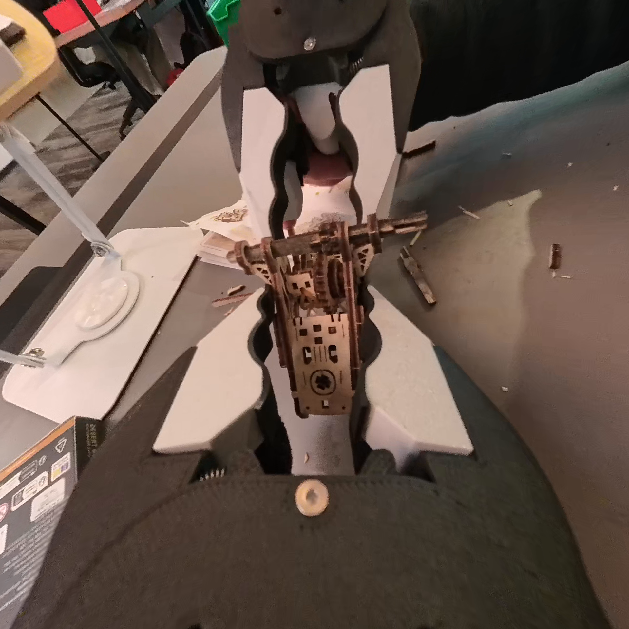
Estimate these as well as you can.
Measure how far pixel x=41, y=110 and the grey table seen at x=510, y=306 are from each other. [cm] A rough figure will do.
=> roughly 580 cm
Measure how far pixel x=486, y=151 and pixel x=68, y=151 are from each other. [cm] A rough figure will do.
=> roughly 432 cm
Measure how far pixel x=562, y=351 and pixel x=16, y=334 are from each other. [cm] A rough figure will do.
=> roughly 53 cm
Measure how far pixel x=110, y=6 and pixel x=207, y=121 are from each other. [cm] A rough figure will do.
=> roughly 231 cm
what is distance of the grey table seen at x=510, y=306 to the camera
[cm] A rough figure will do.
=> roughly 17 cm
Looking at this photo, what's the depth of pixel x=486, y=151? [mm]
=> roughly 239 mm
